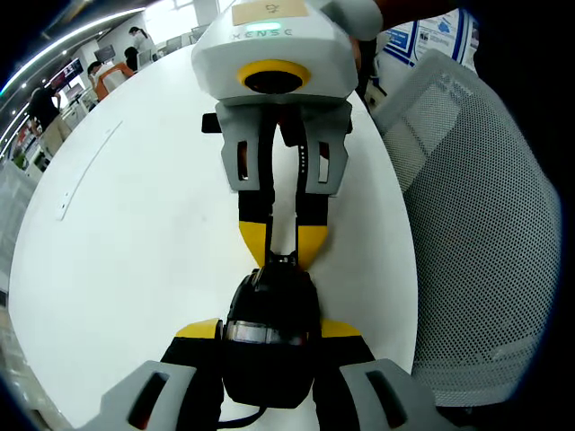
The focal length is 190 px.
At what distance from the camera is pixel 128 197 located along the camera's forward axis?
213 millimetres

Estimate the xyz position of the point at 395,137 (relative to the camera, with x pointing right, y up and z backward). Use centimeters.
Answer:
(20.1, 15.4, -25.2)

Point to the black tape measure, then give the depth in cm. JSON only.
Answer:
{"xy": [269, 301], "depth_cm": 9.3}

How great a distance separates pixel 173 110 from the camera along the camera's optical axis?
307 mm

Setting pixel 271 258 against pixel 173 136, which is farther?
pixel 173 136

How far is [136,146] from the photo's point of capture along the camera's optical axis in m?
0.265

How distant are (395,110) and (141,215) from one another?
0.431 m

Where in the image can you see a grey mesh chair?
(485,224)

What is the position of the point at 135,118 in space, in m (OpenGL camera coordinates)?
(-0.376, 0.290, -0.332)

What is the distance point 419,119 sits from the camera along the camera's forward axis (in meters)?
0.207

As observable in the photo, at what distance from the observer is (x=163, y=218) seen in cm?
19.3

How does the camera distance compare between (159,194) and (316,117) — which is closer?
(316,117)

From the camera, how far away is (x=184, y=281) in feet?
0.533

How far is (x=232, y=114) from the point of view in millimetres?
108

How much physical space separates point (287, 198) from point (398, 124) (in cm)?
25.7

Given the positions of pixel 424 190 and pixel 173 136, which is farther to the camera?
pixel 173 136

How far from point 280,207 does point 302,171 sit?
0.228 ft

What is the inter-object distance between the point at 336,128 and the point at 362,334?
16.3 cm

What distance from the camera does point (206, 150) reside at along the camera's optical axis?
235 millimetres
